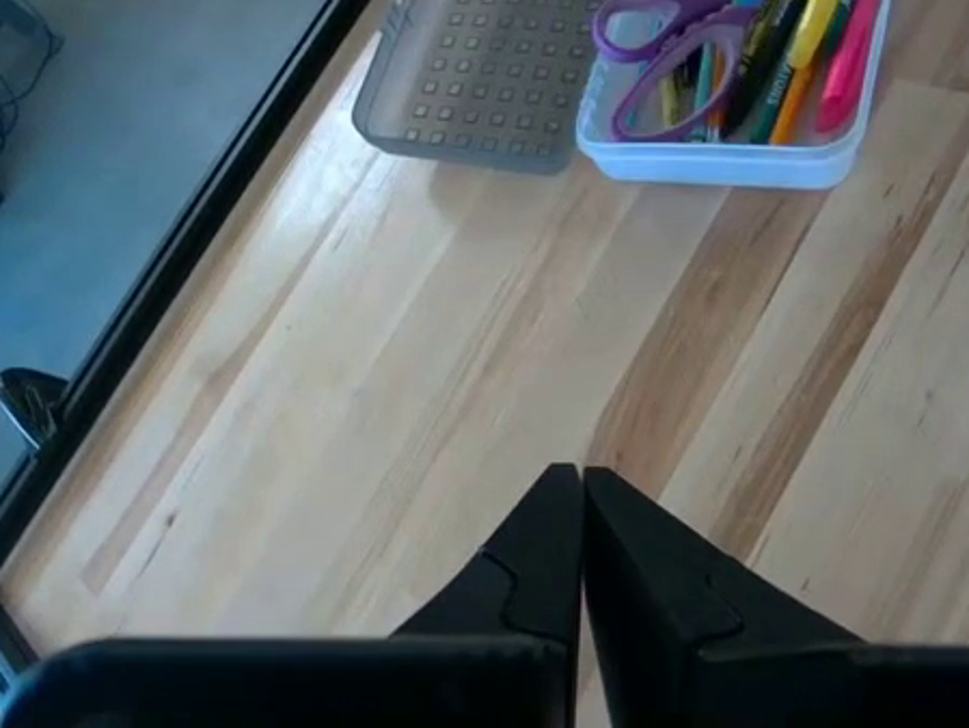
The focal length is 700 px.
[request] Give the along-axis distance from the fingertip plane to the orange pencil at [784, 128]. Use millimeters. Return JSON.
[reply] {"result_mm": 256}
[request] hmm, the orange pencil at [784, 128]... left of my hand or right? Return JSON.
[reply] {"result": "right"}
